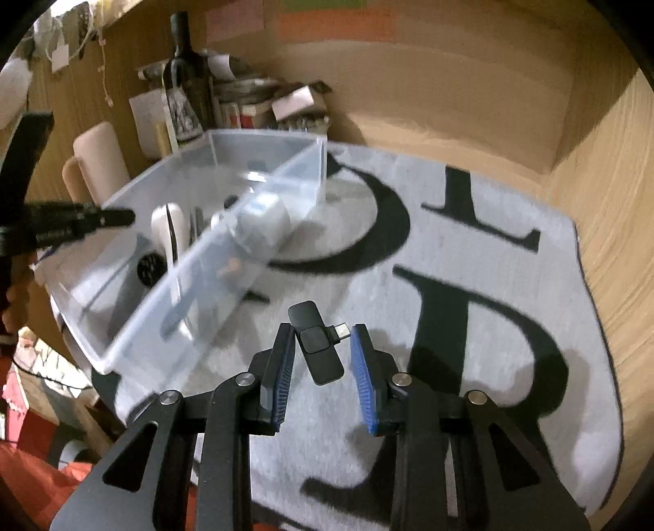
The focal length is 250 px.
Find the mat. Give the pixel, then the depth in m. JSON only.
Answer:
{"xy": [469, 286], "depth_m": 0.195}

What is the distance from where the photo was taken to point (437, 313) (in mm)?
178

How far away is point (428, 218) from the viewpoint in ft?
0.843

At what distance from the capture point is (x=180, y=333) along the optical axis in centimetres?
13.0

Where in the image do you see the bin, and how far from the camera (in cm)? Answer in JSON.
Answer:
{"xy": [229, 228], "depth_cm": 14.6}

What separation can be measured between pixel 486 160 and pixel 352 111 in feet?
0.837

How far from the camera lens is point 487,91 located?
10.22 inches

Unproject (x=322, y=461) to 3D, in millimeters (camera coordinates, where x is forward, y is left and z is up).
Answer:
(111, -1, -106)

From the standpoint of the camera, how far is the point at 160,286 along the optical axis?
0.106 m

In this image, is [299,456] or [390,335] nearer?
[299,456]

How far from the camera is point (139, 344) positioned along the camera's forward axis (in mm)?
97

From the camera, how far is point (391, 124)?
376mm

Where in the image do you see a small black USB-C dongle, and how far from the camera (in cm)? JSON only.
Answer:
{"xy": [316, 343], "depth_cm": 11.7}

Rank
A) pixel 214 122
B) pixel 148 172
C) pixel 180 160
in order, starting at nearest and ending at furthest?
pixel 148 172
pixel 180 160
pixel 214 122

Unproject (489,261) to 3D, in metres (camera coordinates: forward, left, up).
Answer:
(0.215, -0.170, 0.010)

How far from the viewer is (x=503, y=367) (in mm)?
140

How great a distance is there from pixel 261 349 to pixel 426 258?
16.1cm

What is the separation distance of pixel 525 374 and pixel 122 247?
1.384ft

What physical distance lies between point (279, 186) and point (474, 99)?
14.39 inches

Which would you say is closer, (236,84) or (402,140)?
(236,84)
